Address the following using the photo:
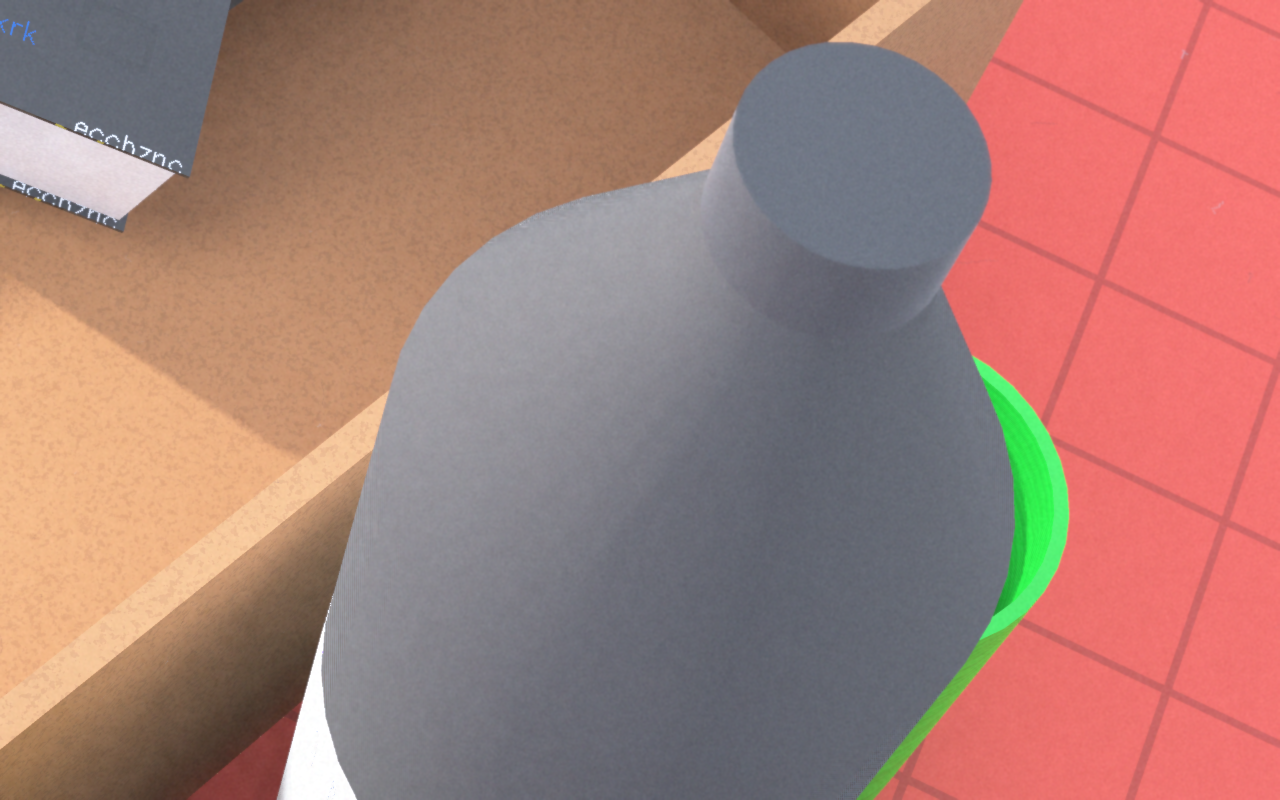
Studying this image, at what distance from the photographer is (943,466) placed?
1.149 feet

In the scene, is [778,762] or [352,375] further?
[352,375]

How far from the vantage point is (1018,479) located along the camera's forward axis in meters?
0.55

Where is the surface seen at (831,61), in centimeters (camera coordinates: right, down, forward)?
(2.2, -3.8, 31.8)

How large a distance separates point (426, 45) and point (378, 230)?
2.16 inches

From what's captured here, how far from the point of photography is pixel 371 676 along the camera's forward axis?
1.308ft

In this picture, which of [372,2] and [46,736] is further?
[372,2]

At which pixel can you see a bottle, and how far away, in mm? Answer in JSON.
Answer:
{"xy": [683, 477], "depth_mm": 336}

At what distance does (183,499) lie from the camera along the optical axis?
0.61m

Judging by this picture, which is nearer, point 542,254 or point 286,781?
point 542,254

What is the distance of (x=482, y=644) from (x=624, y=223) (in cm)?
5.7

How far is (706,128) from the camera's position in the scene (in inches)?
27.09

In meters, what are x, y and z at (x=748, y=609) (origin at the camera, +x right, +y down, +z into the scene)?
(0.013, 0.026, 0.345)

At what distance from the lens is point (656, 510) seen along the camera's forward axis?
339 mm

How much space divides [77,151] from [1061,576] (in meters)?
0.25

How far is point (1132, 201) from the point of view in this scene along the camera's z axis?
70.8cm

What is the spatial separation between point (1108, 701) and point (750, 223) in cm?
35.6

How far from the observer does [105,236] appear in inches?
25.19
